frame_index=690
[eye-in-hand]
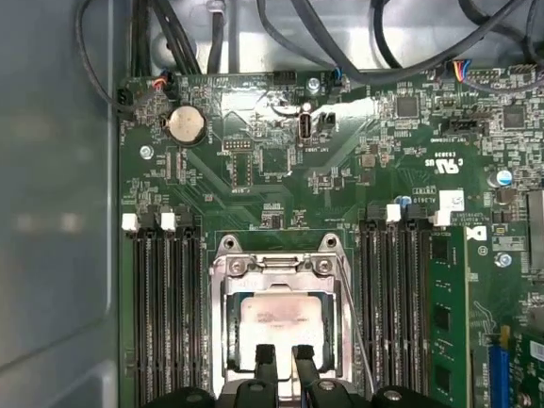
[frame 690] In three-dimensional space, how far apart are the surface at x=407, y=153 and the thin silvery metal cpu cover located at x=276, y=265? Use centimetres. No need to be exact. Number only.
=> 9
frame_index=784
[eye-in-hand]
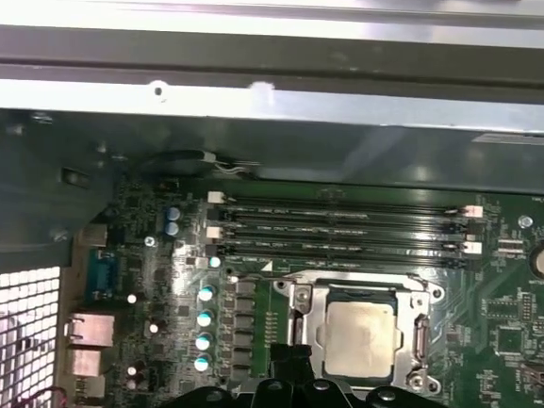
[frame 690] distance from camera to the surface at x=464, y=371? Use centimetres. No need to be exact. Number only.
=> 17
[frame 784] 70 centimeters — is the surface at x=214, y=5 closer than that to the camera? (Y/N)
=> Y.
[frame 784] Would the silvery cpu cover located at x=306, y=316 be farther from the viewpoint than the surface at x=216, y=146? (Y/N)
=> Y.
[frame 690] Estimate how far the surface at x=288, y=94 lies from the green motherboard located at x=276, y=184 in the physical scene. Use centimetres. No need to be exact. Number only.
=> 5
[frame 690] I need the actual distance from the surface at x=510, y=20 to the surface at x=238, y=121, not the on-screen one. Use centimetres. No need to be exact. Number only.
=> 16
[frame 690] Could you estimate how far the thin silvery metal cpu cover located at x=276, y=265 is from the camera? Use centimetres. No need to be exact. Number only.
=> 20
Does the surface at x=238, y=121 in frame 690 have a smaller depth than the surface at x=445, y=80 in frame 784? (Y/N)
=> N.
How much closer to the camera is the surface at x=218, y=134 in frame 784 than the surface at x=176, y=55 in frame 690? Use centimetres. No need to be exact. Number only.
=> 7
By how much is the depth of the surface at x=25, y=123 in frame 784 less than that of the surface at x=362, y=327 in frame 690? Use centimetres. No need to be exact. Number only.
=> 8
